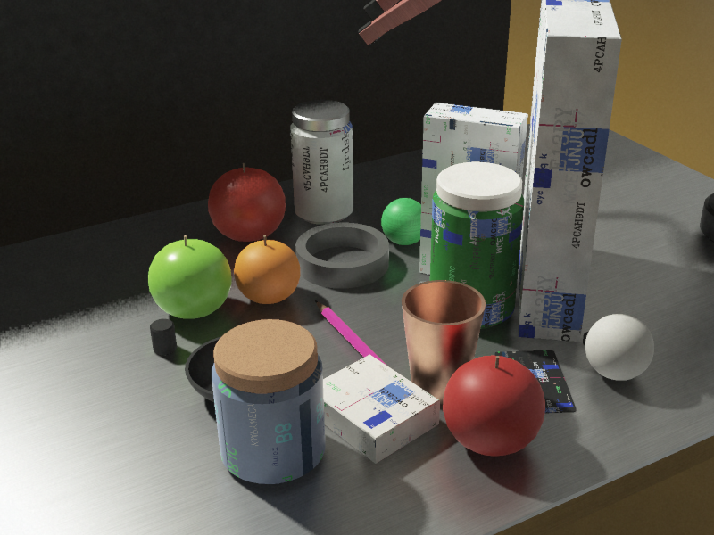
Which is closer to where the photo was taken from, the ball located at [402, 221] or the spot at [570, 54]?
The spot at [570, 54].

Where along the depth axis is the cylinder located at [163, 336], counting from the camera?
81.4 cm.

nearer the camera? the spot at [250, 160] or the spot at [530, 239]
The spot at [530, 239].

